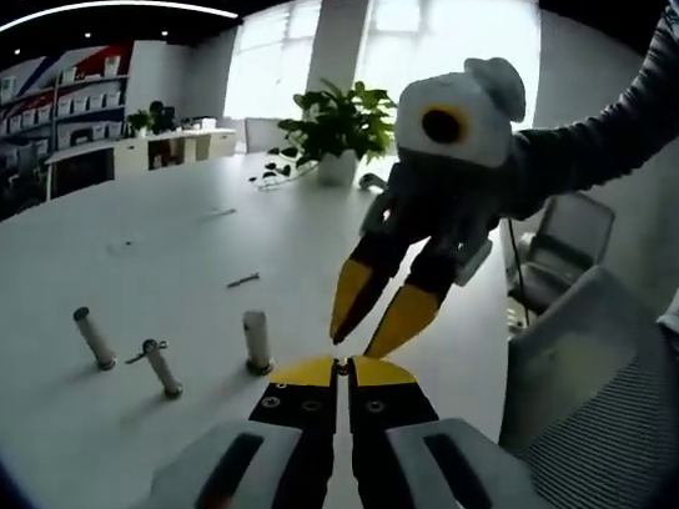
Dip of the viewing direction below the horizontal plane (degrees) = 28
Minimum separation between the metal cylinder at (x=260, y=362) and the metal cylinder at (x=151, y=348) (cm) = 7
